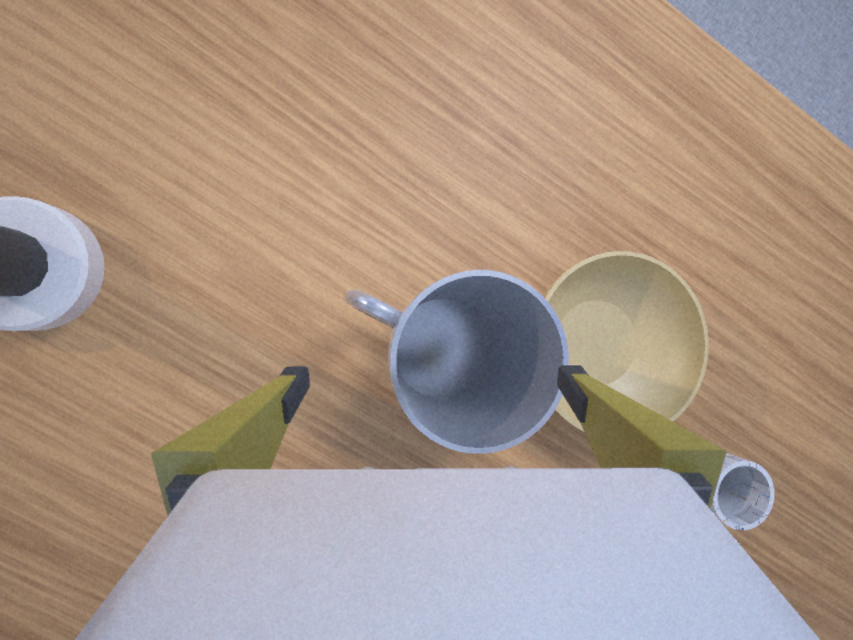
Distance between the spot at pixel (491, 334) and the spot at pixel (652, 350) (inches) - 5 inches
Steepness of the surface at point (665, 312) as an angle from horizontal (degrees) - 45°
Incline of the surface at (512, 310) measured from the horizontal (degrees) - 88°
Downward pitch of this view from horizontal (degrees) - 82°
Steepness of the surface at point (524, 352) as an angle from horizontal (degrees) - 87°
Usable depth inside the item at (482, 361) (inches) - 4 inches
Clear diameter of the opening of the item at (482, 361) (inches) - 4 inches
